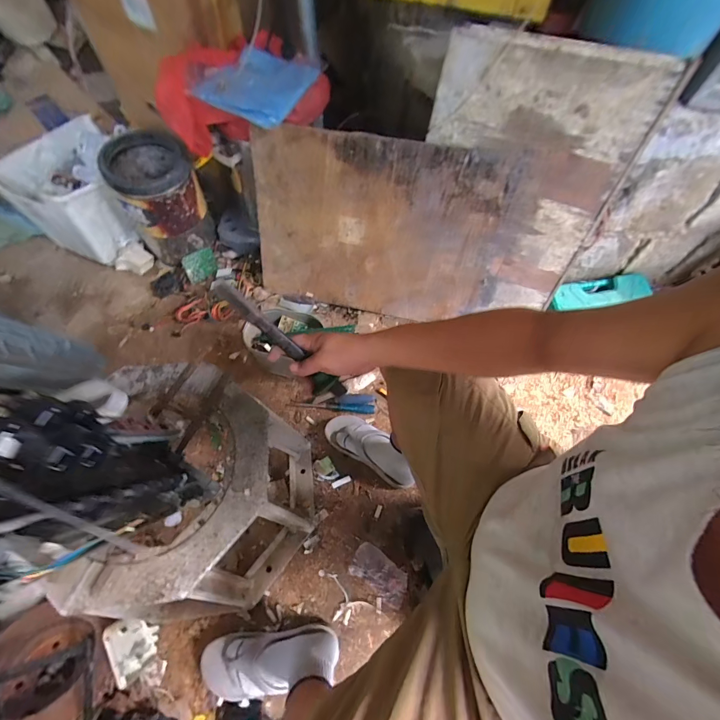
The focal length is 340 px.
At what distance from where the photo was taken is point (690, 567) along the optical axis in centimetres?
16.1

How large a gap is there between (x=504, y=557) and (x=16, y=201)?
1643 mm

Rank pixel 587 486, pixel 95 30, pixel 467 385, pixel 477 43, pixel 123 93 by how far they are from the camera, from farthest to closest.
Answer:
pixel 123 93 > pixel 95 30 > pixel 477 43 > pixel 467 385 > pixel 587 486

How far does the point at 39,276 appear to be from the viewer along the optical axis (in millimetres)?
1255

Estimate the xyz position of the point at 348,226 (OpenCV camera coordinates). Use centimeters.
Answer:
(-3.5, -40.0, 102.0)

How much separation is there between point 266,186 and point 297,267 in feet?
0.842

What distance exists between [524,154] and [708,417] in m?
0.832

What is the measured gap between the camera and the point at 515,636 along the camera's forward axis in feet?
0.902

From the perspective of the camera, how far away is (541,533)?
0.995 feet

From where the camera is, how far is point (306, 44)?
1.025m

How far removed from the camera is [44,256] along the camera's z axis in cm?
127.4

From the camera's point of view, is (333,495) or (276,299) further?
(276,299)

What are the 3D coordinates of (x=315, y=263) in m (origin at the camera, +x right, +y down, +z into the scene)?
(-0.146, -0.318, 1.129)

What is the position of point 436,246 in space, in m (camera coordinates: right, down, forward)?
(0.220, -0.327, 0.985)

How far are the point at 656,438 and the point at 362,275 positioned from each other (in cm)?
94.4

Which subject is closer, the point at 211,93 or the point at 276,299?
the point at 211,93

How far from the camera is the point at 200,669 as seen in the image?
72.3cm

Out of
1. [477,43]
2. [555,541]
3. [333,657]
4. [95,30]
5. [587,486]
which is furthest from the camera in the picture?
[95,30]

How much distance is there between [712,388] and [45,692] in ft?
3.729

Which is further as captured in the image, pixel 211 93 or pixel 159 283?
pixel 159 283

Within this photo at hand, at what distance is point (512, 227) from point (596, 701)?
0.937m

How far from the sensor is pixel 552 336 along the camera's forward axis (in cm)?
38.0

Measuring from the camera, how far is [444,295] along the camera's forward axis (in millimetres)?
1073
